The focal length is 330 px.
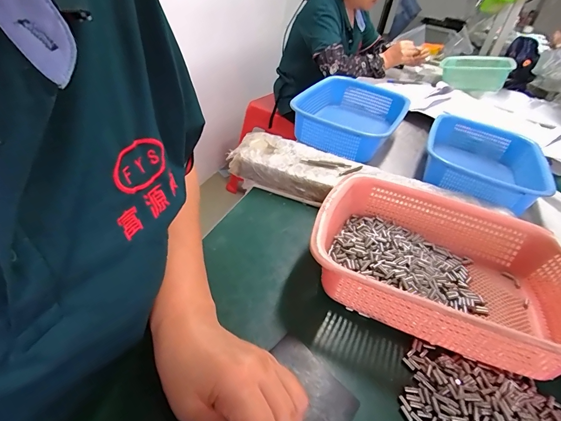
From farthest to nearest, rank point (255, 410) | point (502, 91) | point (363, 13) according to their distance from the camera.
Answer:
point (363, 13)
point (502, 91)
point (255, 410)

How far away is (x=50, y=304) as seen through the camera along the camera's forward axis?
0.171m

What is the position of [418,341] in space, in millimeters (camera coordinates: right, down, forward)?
(144, 137, 351)

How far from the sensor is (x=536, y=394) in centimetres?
32.1

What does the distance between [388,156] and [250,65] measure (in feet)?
3.287

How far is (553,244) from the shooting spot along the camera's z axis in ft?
1.365

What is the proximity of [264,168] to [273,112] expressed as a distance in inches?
38.22

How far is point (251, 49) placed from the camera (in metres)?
1.475

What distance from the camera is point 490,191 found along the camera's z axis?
0.549m

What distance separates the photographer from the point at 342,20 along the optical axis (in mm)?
1147

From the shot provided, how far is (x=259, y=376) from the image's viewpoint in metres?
0.238

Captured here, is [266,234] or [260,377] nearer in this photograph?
[260,377]

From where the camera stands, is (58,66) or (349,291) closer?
(58,66)

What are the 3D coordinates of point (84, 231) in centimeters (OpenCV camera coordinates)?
(-10.8, 1.1, 18.2)

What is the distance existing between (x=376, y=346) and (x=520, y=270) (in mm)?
246

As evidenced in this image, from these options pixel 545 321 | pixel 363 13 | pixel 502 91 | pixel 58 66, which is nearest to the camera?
pixel 58 66

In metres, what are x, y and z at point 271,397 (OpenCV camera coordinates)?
(-0.006, 0.132, 0.236)

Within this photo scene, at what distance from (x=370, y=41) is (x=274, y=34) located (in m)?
0.446

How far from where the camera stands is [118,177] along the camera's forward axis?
0.202 meters

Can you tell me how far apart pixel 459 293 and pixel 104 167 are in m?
0.412

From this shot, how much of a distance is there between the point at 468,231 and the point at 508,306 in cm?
10.4

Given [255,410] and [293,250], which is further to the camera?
[293,250]

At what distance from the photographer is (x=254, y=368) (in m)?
0.238
